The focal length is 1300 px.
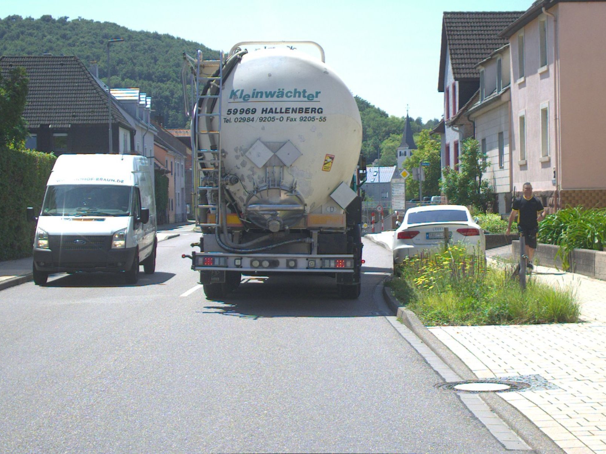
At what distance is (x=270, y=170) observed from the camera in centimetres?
1803

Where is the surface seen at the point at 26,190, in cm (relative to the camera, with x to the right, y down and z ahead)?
(-696, -92, 3267)

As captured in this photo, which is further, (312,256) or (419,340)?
(312,256)

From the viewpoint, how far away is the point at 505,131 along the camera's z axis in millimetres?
51284

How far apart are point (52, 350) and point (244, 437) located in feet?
18.4

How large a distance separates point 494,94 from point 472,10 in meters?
11.5

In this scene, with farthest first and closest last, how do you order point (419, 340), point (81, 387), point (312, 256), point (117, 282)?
point (117, 282), point (312, 256), point (419, 340), point (81, 387)

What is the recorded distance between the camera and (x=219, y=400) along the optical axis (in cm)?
1012

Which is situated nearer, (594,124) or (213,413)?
(213,413)

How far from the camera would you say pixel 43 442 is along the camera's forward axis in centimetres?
819

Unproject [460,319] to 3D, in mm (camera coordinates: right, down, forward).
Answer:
(1890, 1101, 15561)

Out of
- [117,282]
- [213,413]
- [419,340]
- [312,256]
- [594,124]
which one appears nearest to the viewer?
[213,413]

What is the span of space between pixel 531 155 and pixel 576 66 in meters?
7.41

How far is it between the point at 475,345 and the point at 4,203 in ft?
63.1

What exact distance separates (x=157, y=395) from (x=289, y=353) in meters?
3.08

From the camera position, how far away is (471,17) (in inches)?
2526

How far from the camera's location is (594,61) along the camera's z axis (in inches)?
1535

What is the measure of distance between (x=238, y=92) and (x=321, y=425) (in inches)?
392

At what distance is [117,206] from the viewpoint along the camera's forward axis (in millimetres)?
26501

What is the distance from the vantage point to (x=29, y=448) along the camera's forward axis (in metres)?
8.11

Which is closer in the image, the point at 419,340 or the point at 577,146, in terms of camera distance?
the point at 419,340

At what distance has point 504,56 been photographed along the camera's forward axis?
53.0 metres

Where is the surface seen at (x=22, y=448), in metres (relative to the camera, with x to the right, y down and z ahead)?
(-1.73, 1.36, 8.02)
